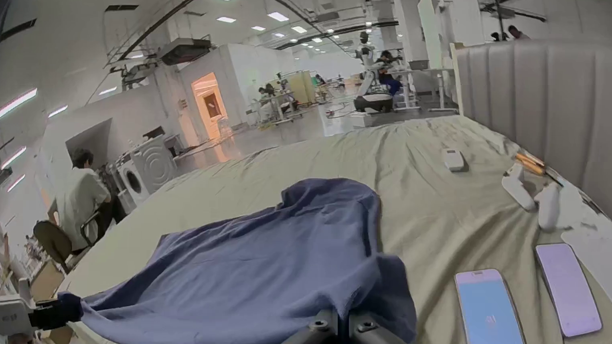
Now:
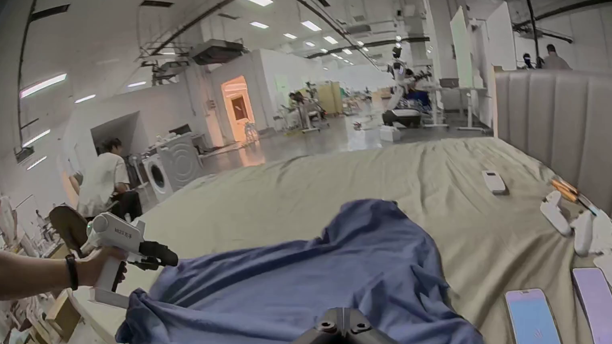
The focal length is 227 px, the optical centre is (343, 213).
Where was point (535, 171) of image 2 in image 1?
[499, 146]
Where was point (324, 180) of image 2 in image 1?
[285, 171]
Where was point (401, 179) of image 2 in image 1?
[358, 162]
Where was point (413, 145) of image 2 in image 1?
[376, 128]
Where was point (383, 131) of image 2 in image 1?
[354, 117]
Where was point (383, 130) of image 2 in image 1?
[354, 116]
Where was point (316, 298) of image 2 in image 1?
[265, 287]
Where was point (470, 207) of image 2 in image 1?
[425, 186]
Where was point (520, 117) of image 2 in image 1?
[483, 93]
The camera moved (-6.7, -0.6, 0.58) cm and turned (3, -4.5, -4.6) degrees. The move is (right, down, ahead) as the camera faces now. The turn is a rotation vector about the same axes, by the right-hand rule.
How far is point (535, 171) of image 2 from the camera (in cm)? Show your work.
Same point in image 1: (499, 146)
Lens distortion: too large to triangulate
Depth: about 56.3 cm
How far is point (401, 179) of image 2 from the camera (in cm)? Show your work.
Same point in image 1: (358, 162)
Lens distortion: small
Corrected for the turn = (358, 162) rotated by (-3, 4.5, 4.6) degrees = (379, 176)
Parallax in x = 379 - 401 = -22 px
Pixels from centre = 379 - 343 = 36 px
Depth = (focal length * move right - pixels from centre * move ahead) / parallax = (227 * (-6.7) - 36 * 0.58) / (-22) = (-1520.9 - 20.88) / (-22) = -1541.78 / (-22) = 70.1 cm
